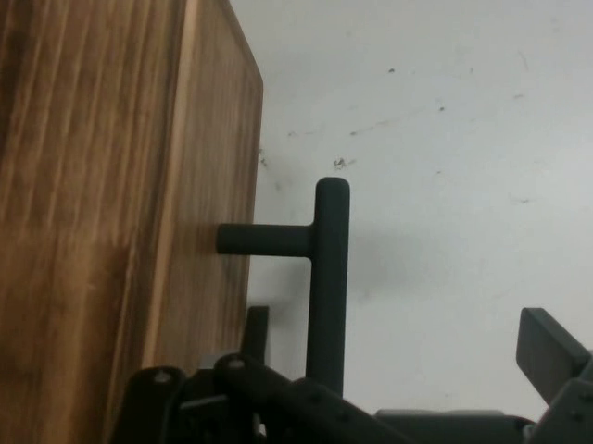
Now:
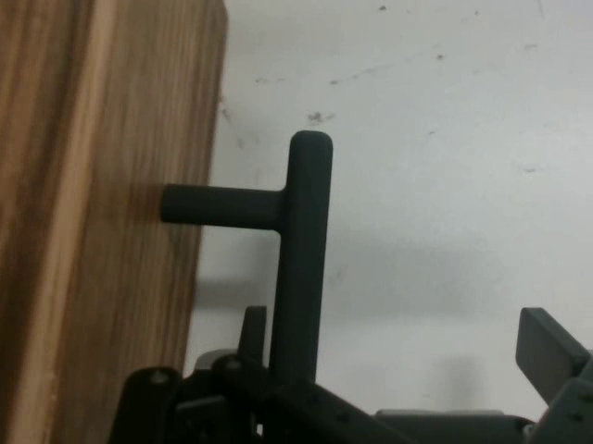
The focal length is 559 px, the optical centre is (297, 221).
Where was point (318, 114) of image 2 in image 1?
[341, 160]
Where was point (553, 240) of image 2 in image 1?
[545, 259]
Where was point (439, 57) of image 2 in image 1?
[441, 109]
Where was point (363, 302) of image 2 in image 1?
[384, 317]
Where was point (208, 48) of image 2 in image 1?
[248, 112]
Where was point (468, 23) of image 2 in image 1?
[465, 79]
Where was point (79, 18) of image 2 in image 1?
[164, 112]
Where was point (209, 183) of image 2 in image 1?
[253, 222]
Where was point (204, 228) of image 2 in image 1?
[249, 258]
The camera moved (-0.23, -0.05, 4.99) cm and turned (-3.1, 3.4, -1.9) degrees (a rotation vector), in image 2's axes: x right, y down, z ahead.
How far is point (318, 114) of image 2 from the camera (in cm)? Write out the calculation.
Match in image 1: (341, 160)
Lens distortion: small
Corrected for the turn = (341, 160) rotated by (3.1, -3.4, 1.9) degrees = (310, 130)
Parallax in y = 130 - 114 = 16 px
Pixels from centre = 130 - 221 = -91 px
Depth = (focal length * move down - pixels from centre * move ahead) / parallax = (559 * (-0.05) - (-91) * 4.99) / 16 = (-27.95 - (-454.09)) / 16 = 426.14 / 16 = 26.6 cm
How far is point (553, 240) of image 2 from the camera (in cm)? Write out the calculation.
Match in image 1: (545, 259)
Lens distortion: small
Corrected for the turn = (545, 259) rotated by (3.1, -3.4, 1.9) degrees = (505, 236)
Parallax in x = 505 - 553 = -48 px
Pixels from centre = 505 - 297 = 208 px
Depth = (focal length * move right - pixels from centre * move ahead) / parallax = (559 * (-0.23) - 208 * 4.99) / (-48) = (-128.57 - 1037.92) / (-48) = -1166.49 / (-48) = 24.3 cm
